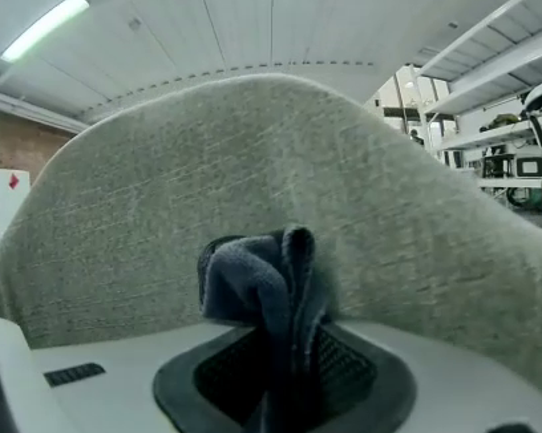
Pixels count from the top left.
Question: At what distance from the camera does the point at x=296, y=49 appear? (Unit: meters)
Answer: About 2.492 meters.

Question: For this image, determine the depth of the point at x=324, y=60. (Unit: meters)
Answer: It's roughly 2.776 meters from the lens.

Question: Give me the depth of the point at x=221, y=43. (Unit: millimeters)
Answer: I'd estimate 2210 millimeters.

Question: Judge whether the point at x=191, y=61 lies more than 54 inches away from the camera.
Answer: yes

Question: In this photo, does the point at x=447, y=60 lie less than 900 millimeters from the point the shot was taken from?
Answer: no

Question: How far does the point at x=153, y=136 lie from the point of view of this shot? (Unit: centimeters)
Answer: Its depth is about 15.5 centimeters.

